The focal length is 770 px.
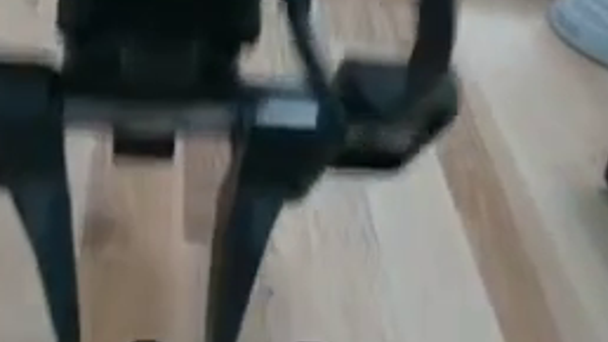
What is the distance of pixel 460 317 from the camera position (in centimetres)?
33.0

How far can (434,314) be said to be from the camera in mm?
327

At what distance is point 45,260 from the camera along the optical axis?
0.225 meters

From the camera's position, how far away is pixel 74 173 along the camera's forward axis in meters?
0.338

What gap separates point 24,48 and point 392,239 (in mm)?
220

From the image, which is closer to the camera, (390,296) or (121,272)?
(121,272)

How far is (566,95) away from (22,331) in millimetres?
356

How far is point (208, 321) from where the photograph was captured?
0.238 m

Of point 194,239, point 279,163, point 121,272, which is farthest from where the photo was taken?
point 194,239

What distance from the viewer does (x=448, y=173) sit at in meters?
0.406

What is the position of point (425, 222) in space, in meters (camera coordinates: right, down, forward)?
(0.054, 0.025, 0.372)

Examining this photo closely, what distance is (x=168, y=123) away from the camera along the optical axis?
239 mm

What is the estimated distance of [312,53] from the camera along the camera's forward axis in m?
0.230

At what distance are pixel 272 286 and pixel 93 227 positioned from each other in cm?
8.0

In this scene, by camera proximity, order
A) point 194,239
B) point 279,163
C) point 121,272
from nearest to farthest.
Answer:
1. point 279,163
2. point 121,272
3. point 194,239

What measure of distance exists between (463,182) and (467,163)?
1.7cm

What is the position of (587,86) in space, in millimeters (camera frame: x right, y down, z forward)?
(168, -49, 509)

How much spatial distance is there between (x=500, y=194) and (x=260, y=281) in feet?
0.479

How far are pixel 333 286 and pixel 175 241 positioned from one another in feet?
0.226

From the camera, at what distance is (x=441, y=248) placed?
14.22 inches

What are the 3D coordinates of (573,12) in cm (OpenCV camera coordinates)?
(16.8, -9.9, 54.1)

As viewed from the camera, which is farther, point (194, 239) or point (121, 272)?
point (194, 239)

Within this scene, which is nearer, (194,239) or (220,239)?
(220,239)
